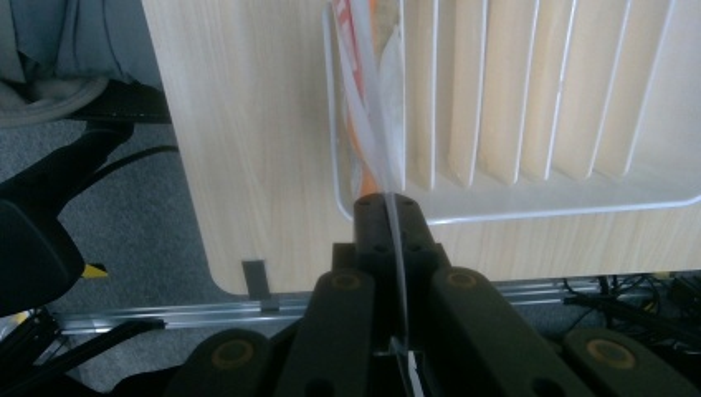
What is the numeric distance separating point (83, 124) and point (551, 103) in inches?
38.58

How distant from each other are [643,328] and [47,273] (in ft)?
4.42

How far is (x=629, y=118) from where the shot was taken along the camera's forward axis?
24.5cm

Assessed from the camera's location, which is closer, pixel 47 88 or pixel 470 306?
pixel 470 306

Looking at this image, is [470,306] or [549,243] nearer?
[470,306]

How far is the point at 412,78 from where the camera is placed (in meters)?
0.27

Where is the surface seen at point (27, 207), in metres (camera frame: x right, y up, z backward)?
(-0.215, -0.005, -0.238)

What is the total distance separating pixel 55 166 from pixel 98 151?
0.08 meters

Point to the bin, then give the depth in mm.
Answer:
(538, 124), 270 mm

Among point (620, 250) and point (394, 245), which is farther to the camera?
point (620, 250)

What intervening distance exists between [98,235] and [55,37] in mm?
884

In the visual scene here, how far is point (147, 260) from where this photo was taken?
1.07 meters

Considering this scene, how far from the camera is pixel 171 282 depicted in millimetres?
1114

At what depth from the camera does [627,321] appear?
103.8 centimetres

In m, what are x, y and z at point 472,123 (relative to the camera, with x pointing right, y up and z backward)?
(0.092, 0.057, -0.268)

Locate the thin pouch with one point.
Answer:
[364, 108]

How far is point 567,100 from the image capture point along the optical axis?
26.3 centimetres

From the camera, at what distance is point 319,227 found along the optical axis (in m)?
0.33

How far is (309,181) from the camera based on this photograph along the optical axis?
0.31m
